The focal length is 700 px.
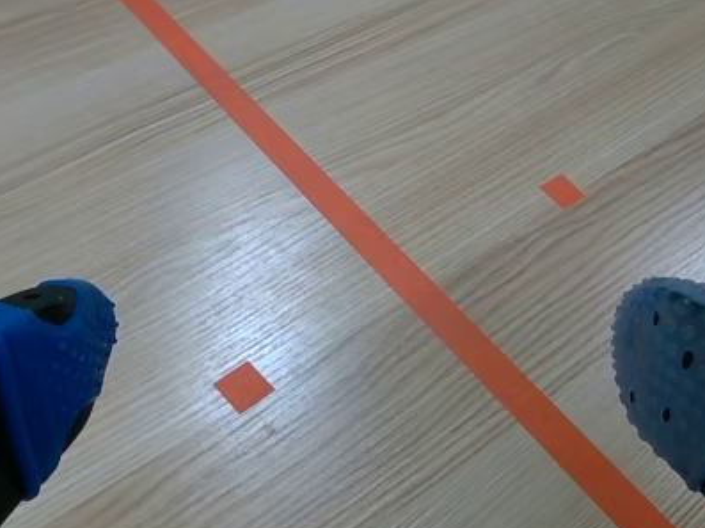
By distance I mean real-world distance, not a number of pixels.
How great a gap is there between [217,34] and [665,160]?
0.298 metres

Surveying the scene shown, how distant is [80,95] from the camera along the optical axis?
42.2 centimetres

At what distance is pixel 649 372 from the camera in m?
0.106

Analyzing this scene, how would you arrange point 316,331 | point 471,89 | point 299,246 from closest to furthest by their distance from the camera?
point 316,331, point 299,246, point 471,89

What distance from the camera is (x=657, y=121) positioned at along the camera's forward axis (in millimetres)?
456

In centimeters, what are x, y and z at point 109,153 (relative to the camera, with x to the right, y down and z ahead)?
(-14.1, -6.4, 39.6)

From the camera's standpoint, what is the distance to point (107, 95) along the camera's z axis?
1.392ft

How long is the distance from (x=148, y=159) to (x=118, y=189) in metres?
0.027

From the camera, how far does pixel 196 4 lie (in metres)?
0.487

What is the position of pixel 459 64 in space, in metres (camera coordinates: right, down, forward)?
(0.070, -0.132, 0.472)

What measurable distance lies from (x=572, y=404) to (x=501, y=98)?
0.700ft

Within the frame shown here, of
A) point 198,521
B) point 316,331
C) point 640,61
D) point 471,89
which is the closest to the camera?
point 198,521

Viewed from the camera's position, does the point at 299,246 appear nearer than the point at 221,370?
No

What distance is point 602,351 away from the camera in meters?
0.349

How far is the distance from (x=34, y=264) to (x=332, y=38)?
0.823 ft

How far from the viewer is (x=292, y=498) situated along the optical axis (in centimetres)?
29.0

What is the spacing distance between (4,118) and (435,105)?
26.4 centimetres

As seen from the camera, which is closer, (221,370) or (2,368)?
(2,368)

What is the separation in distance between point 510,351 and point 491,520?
0.277 feet

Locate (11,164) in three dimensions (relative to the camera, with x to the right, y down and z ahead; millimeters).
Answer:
(-194, -57, 385)

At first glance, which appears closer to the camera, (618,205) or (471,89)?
(618,205)

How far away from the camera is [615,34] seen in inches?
20.00

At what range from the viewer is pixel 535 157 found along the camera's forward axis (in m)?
0.426
